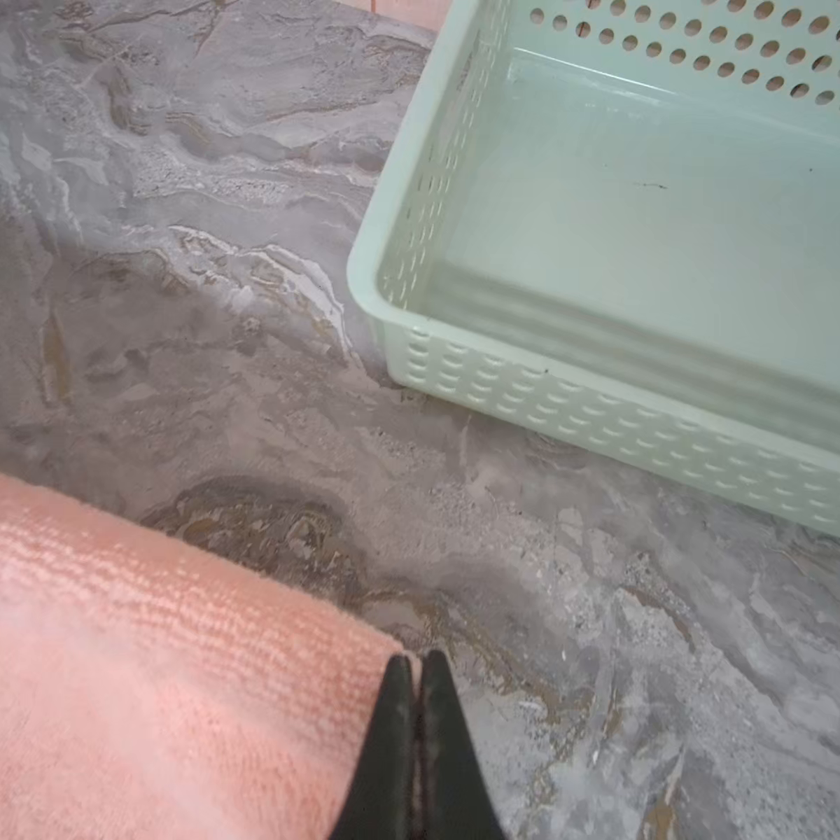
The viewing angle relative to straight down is 17°.
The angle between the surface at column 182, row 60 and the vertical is 90°.
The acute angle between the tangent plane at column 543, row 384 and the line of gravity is 6°.
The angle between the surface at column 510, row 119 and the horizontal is 1°.
